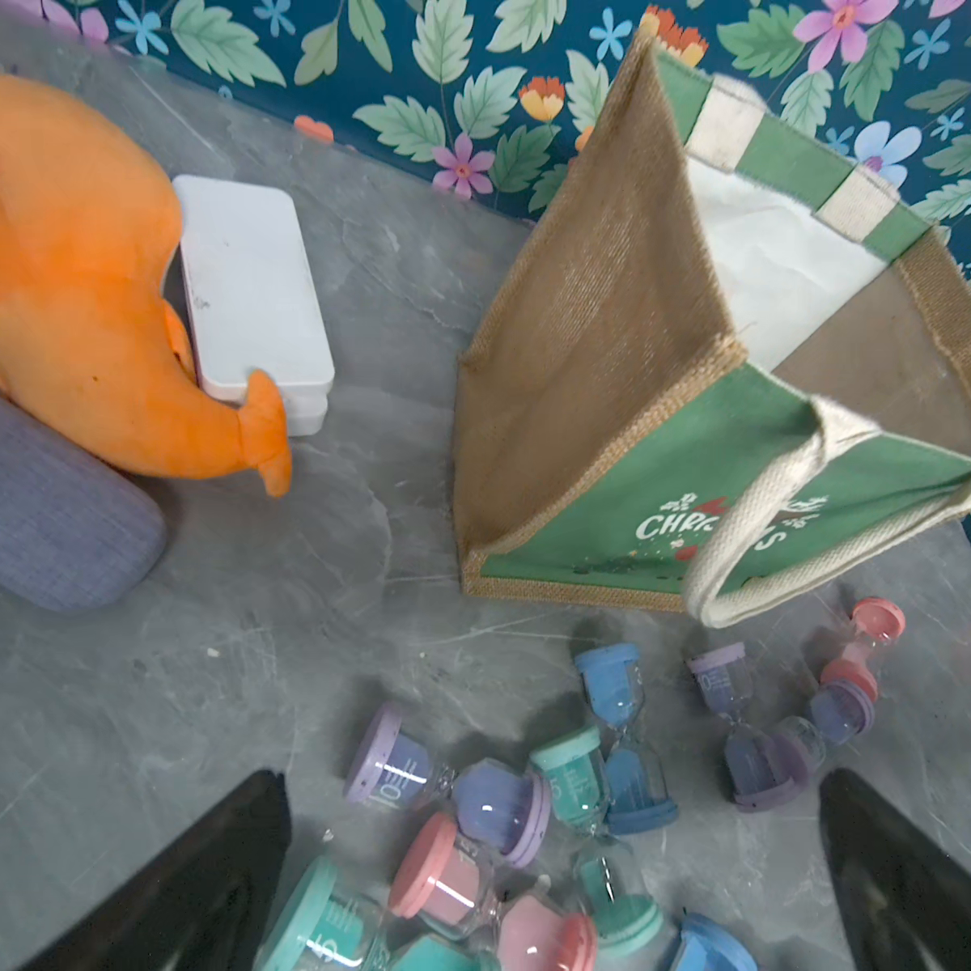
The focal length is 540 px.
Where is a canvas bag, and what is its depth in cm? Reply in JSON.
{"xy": [747, 396], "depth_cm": 19.1}
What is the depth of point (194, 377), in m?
0.293
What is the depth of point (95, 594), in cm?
24.3
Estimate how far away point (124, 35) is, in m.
0.407
